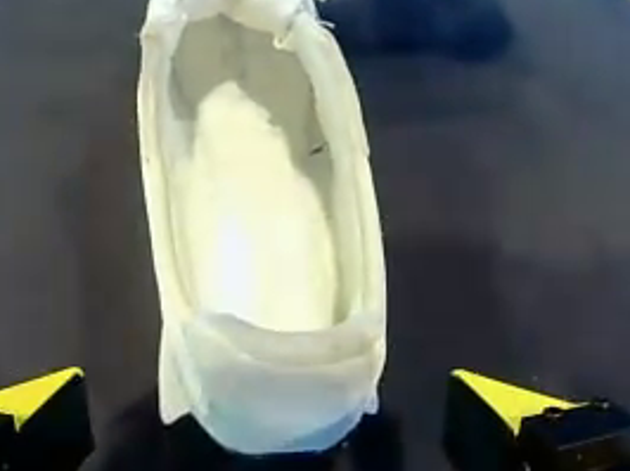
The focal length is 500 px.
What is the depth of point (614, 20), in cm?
36.8
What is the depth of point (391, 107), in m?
0.291
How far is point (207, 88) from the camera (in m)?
0.264
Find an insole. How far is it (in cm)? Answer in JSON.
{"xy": [256, 247], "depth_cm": 23.0}
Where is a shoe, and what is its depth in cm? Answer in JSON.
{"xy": [252, 119], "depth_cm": 26.0}
